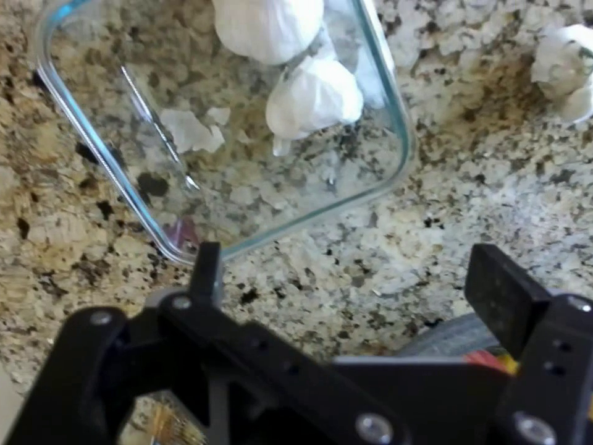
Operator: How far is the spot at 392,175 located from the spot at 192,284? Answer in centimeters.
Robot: Roughly 22.7 centimeters
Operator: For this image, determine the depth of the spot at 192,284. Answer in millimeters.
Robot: Roughly 125 millimeters
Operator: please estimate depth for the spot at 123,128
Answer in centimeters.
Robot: Roughly 30.1 centimeters
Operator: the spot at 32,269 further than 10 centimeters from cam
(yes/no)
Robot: Yes
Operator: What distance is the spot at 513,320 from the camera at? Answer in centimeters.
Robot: Roughly 13.7 centimeters
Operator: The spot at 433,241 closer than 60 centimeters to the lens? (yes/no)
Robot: Yes
